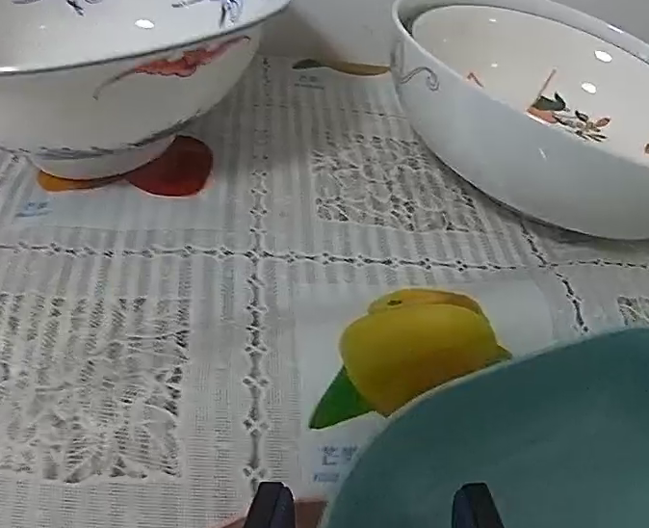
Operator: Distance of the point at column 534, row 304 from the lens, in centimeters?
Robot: 22.0 centimeters
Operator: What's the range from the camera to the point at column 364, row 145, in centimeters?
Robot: 29.6 centimeters
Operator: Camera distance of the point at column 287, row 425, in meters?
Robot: 0.174 meters
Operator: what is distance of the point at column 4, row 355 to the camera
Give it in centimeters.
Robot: 18.1 centimeters
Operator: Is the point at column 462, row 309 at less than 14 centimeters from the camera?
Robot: no
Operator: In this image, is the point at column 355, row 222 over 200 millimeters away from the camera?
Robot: yes
